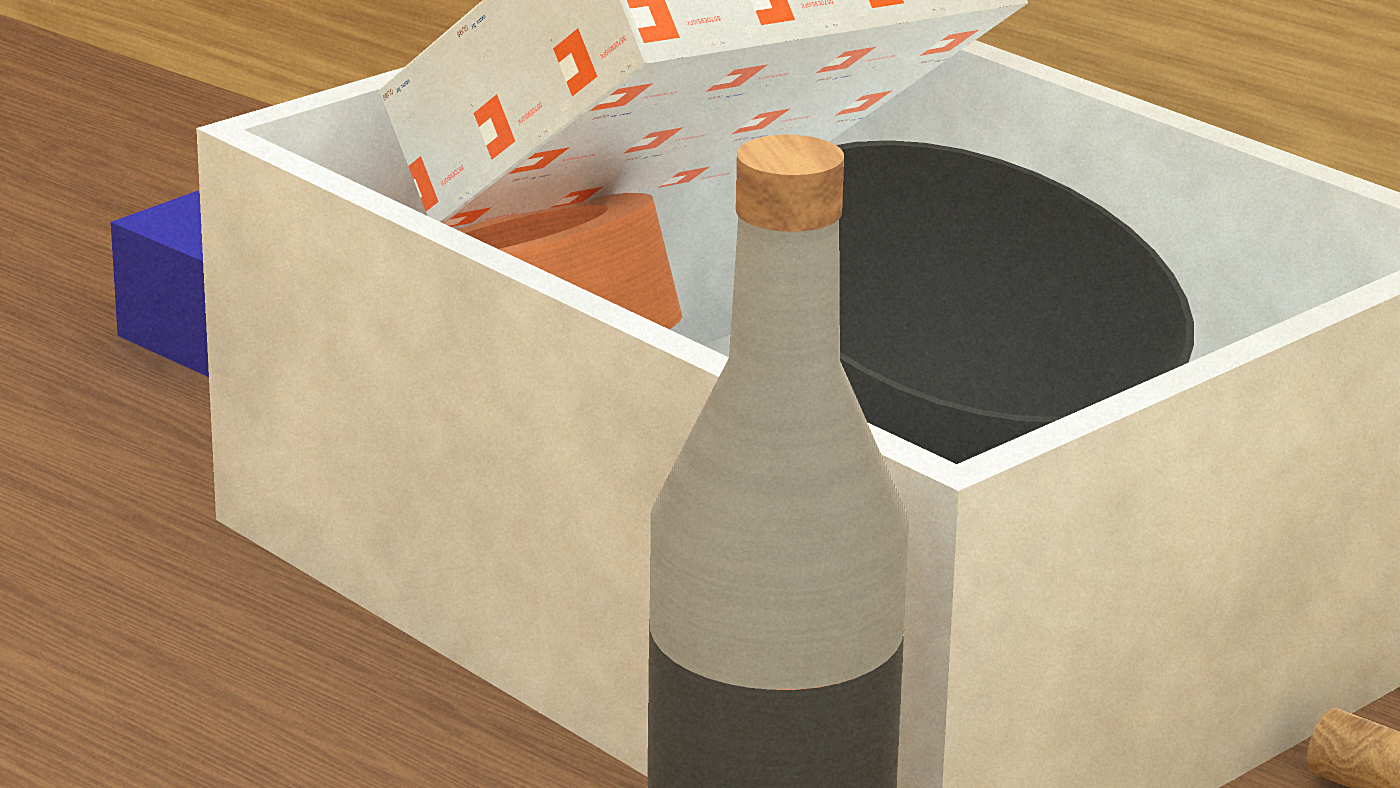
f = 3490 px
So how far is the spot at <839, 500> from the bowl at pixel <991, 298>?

Approx. 0.3 m

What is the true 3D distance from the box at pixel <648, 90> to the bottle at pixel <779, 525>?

Approx. 0.3 m

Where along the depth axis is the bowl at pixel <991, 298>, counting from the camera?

Approx. 1.3 m

